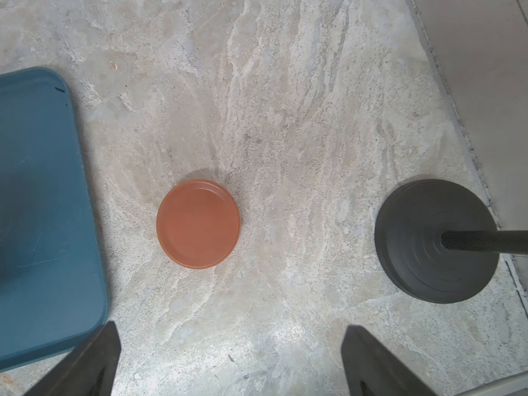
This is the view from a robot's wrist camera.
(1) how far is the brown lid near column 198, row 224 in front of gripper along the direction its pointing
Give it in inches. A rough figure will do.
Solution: About 6in.
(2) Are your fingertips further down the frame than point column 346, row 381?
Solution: No.
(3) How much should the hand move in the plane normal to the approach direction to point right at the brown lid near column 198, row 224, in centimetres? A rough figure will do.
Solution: 3cm left, then 5cm down.
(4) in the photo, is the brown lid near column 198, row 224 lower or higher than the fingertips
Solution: Higher.
